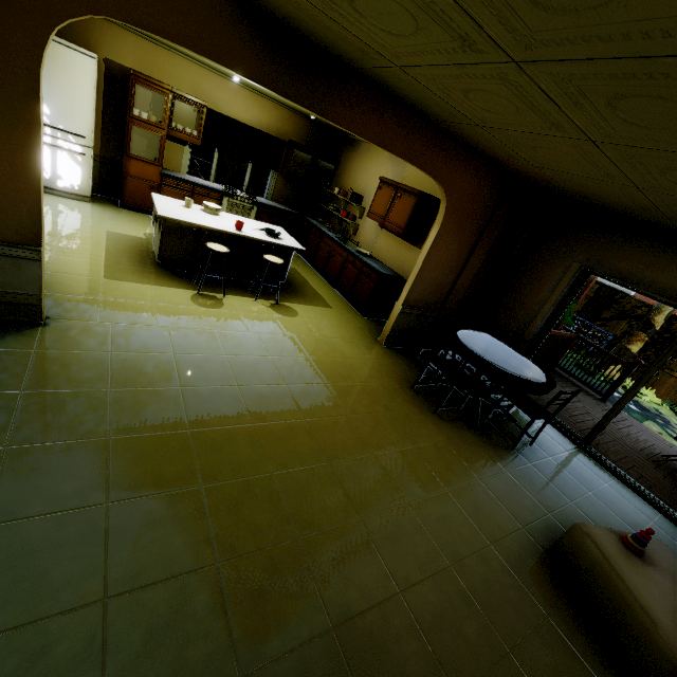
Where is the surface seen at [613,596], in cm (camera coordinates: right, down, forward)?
(188, 177, 232)

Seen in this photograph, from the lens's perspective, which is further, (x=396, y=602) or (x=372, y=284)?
(x=372, y=284)

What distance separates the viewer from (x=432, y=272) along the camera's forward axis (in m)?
4.90

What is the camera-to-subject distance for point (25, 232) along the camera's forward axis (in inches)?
101

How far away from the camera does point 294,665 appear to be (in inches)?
63.1

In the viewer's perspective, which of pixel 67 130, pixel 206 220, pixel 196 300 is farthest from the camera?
pixel 67 130

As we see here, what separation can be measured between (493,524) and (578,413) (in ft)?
13.4

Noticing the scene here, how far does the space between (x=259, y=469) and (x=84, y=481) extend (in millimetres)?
1045

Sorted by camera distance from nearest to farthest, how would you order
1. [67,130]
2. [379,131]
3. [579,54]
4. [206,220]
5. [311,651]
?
1. [579,54]
2. [311,651]
3. [379,131]
4. [206,220]
5. [67,130]

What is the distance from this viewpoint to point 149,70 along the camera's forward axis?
237 inches

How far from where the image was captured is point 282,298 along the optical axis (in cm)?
543

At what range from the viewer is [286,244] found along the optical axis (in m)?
5.20

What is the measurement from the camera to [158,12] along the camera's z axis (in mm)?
2273

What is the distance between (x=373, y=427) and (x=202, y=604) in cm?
205

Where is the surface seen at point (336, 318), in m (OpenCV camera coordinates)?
(-0.03, -0.32, 5.52)

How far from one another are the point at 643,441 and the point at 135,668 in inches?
293

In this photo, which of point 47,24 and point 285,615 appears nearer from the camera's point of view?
point 285,615

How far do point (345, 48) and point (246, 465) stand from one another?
3.12 metres

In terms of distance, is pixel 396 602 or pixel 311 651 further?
pixel 396 602

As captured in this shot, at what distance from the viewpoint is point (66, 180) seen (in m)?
5.69

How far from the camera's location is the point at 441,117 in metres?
3.21

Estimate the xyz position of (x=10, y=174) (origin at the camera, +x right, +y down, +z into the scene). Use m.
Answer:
(-2.30, -1.15, 2.37)

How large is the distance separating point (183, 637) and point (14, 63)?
3.39 meters
